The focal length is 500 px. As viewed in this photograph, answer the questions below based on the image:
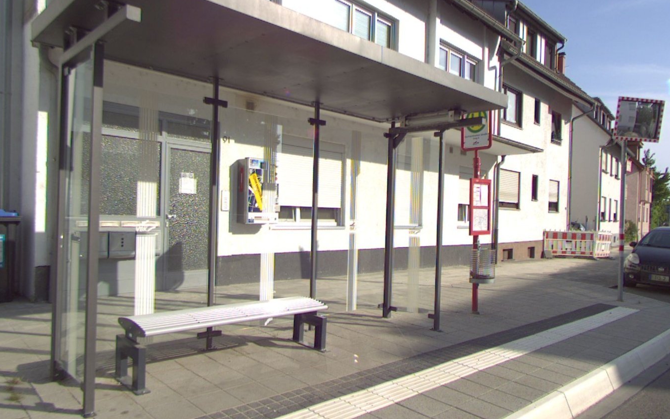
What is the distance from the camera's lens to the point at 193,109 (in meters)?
7.35

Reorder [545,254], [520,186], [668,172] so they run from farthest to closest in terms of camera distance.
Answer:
1. [668,172]
2. [545,254]
3. [520,186]

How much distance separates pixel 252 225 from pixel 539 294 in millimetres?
5030

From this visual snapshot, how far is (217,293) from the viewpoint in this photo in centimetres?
687

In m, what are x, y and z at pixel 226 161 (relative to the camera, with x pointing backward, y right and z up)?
(-7.78, -1.72, 0.73)

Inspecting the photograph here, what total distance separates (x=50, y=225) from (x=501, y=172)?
1279 cm

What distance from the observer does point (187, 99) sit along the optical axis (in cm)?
726

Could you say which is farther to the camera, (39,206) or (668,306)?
(668,306)

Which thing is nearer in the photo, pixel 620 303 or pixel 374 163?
pixel 620 303

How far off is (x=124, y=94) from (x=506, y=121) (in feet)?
43.8

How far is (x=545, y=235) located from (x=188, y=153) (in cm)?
1611

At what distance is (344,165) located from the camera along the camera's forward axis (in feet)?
33.2

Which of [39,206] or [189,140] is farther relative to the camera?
[189,140]

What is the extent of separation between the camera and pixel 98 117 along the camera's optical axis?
10.0 feet

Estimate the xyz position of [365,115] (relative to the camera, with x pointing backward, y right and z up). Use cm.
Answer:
(-607, 37, 110)

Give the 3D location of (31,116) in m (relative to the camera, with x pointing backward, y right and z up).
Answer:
(-6.01, -3.78, 1.12)

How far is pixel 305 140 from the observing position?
365 inches

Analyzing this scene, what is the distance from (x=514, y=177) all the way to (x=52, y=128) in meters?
15.1

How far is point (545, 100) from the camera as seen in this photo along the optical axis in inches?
759

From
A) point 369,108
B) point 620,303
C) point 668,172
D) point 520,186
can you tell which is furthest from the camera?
point 668,172

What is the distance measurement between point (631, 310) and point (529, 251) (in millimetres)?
10991

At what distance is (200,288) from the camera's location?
7.27m

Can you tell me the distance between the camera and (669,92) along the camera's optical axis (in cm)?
898
